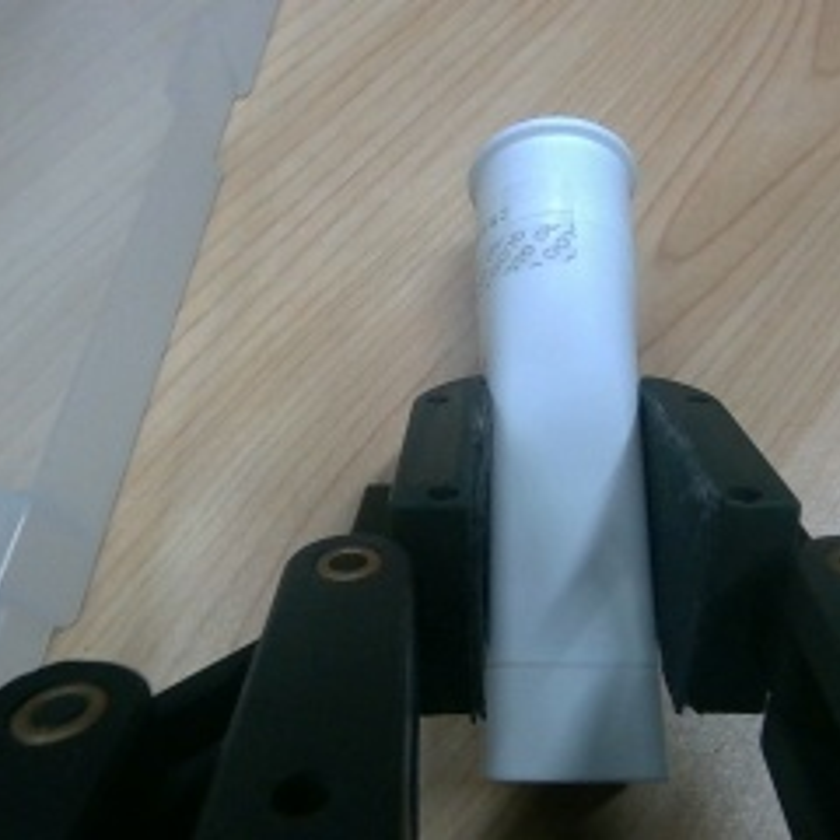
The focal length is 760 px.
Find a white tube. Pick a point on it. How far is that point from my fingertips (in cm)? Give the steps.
Where the fingertips would meet: at (554, 470), depth ≈ 11.4 cm
White tube: at (554, 435), depth ≈ 8.7 cm
Forward = object depth − fingertip depth = 8.7 − 11.4 = -2.7 cm
Right of the fingertips ≈ -0.2 cm
Down from the fingertips ≈ -0.6 cm
Total distance = √(forward² + right² + down²) = √((-2.7)² + (-0.2)² + (-0.6)²) = 2.8 cm
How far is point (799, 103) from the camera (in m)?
0.149
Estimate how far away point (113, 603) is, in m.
0.110
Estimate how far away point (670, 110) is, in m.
0.150
